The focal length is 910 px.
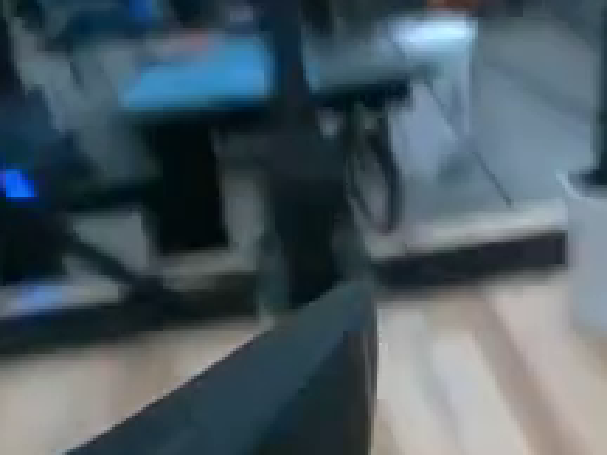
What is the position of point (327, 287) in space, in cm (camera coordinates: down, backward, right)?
(6.4, -99.8, 3.0)

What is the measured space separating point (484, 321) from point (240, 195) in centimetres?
55.9

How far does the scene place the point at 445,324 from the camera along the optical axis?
2.940 feet

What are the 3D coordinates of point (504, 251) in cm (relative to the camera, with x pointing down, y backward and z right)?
(2.7, -101.6, 22.8)

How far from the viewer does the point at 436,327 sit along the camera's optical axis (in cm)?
89.9

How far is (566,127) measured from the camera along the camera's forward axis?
4.140m

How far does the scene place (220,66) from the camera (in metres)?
1.494

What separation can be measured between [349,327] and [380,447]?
65.6cm

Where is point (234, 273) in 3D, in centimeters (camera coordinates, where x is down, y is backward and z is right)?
(5.1, -106.9, -7.1)

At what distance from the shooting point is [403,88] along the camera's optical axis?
1470mm

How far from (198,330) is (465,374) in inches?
11.77

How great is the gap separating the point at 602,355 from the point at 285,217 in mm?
354

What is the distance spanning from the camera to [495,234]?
1.063 meters

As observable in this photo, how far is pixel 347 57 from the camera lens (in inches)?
60.51

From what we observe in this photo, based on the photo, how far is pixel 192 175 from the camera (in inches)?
53.56

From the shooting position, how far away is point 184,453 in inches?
2.76
